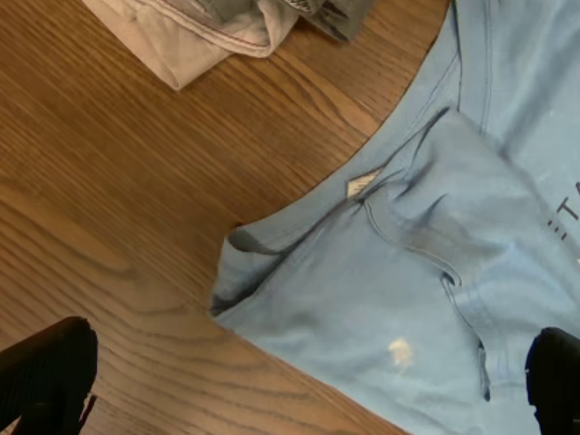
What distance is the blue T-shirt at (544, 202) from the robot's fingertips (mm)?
The fingertips are 232 millimetres from the blue T-shirt at (544, 202).

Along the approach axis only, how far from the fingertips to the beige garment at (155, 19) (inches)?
7.5 inches more.

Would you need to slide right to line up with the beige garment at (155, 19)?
no

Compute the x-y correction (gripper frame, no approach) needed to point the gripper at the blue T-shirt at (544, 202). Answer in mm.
To line the gripper up with the blue T-shirt at (544, 202) in its own frame, it should move 140 millimetres right and 61 millimetres down.

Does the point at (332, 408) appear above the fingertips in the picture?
No.

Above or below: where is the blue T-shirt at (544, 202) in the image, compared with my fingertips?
The blue T-shirt at (544, 202) appears above the fingertips in the image.

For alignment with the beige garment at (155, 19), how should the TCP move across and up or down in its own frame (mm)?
In the gripper's frame, pointing the fingers straight at the beige garment at (155, 19) calls for a shift of 87 millimetres left and 43 millimetres up.

